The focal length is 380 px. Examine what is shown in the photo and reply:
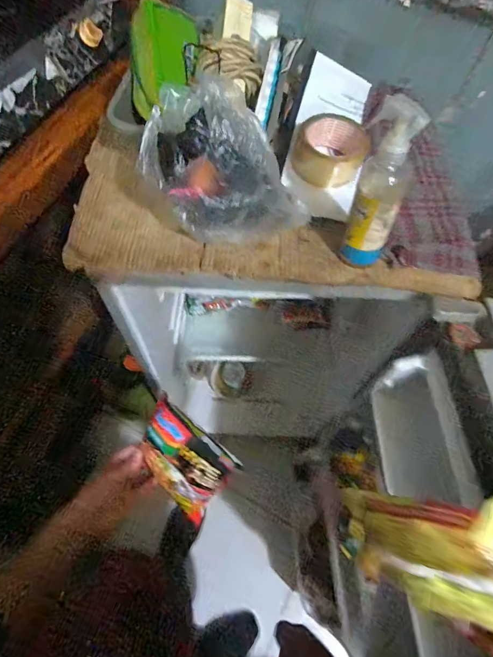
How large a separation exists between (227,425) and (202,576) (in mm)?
447

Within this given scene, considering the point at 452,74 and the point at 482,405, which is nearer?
the point at 482,405

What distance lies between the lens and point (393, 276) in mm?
489

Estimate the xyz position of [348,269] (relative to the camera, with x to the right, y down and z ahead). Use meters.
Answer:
(0.127, -0.076, 0.485)

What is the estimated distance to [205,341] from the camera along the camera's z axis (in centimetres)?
127.7

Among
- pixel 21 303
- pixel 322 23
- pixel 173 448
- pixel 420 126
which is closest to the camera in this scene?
pixel 420 126

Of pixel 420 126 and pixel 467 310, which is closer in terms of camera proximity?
pixel 420 126

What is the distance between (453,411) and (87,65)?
976 mm

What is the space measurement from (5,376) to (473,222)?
1.30 metres

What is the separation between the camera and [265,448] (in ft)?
4.16

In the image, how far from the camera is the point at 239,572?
117.5 centimetres

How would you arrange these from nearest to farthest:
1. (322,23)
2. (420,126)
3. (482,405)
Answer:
1. (420,126)
2. (482,405)
3. (322,23)

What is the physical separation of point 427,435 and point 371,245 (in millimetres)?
247

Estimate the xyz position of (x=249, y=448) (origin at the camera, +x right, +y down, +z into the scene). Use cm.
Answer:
(0.6, 39.5, 129.0)

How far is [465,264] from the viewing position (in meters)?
0.51

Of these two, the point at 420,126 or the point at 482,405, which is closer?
the point at 420,126

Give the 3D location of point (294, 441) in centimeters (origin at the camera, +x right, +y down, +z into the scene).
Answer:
(14.5, 35.2, 123.3)

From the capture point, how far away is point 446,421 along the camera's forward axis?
0.47 metres

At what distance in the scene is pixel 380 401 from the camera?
0.57m

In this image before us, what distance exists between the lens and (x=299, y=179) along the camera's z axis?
0.55m

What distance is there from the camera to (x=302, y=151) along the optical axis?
538 millimetres

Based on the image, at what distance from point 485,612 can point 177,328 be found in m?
0.84

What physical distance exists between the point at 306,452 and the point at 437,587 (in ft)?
3.07
